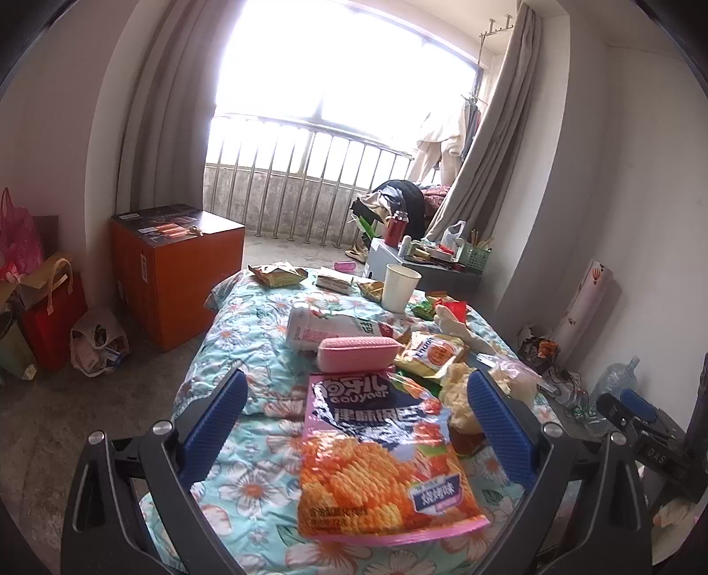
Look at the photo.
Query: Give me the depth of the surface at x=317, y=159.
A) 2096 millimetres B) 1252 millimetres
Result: A)
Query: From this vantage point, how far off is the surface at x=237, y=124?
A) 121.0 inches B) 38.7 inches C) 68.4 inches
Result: C)
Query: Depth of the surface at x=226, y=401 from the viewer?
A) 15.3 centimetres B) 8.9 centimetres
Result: B)
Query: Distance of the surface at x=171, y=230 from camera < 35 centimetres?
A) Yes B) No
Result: B)
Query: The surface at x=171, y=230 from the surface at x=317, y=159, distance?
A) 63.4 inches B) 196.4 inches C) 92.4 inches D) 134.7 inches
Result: A)
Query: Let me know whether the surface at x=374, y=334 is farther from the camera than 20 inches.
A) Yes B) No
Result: B)
